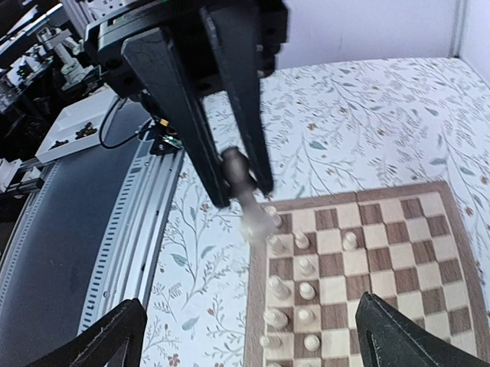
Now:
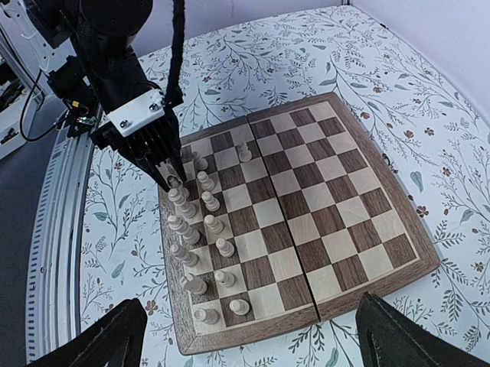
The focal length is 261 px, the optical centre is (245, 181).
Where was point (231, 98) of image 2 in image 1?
[338, 159]
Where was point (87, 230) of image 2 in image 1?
[161, 270]
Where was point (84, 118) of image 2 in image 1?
[171, 138]
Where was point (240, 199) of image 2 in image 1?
[336, 292]
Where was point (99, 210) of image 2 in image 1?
[177, 252]
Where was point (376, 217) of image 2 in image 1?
[455, 336]
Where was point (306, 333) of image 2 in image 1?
out of view
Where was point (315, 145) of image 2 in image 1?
[420, 246]
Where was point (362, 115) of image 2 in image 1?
[466, 210]
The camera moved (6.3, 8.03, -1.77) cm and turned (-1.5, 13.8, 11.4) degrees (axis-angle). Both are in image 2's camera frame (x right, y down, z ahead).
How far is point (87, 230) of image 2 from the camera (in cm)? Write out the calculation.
Match in image 1: (161, 270)
Lens distortion: too large to triangulate
Depth by eye ~ 35.0 cm
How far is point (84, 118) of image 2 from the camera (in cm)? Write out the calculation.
Match in image 1: (171, 138)
Lens distortion: too large to triangulate
Depth by eye ~ 49.0 cm
